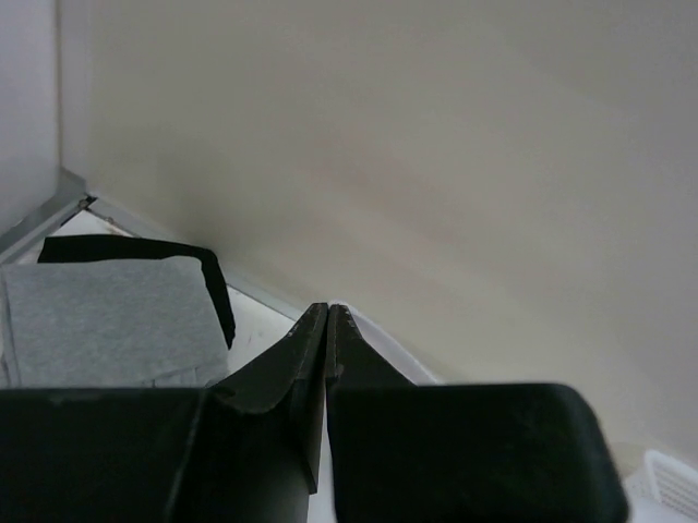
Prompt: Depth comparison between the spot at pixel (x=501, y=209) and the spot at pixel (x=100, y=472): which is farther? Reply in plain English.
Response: Between the spot at pixel (x=501, y=209) and the spot at pixel (x=100, y=472), the object deeper in the scene is the spot at pixel (x=501, y=209).

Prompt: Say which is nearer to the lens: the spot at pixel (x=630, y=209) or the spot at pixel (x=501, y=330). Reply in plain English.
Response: Out of the spot at pixel (x=630, y=209) and the spot at pixel (x=501, y=330), closest to the camera is the spot at pixel (x=630, y=209).

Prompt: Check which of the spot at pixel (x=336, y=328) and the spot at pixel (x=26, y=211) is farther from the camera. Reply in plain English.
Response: Between the spot at pixel (x=336, y=328) and the spot at pixel (x=26, y=211), the object deeper in the scene is the spot at pixel (x=26, y=211).

